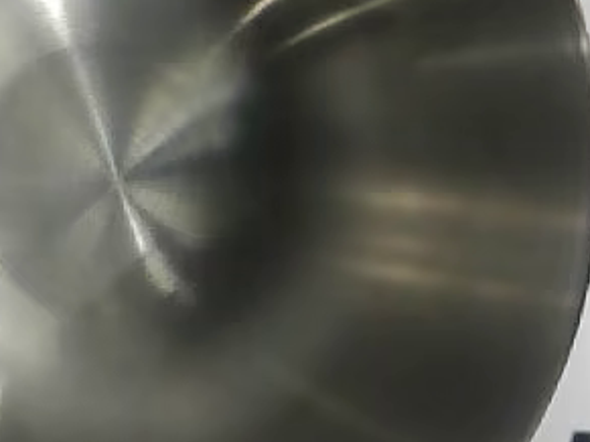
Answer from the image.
Q: Does pixel (169, 128) sit beyond the 10 cm mark from the camera? Return a boolean.
A: True
Q: Compute the depth of pixel (260, 315) in camera coordinates. Measure in centimetres. Just the number.
A: 30.2
Q: I want to know how far pixel (262, 189) is from the camera. Measure in centimetres. Just the number.
A: 30.5
Q: For this image, determine the depth of pixel (13, 382). Measure in centimetres. Just the number.
A: 27.1
Q: What depth does the camera see pixel (59, 317) at in centimetres? Just the number.
A: 28.4
Q: What is the depth value of pixel (400, 246) in centimetres? Just the number.
A: 29.1
Q: How far is pixel (13, 382) from pixel (262, 189) in centimetres? Just the number.
A: 8.9
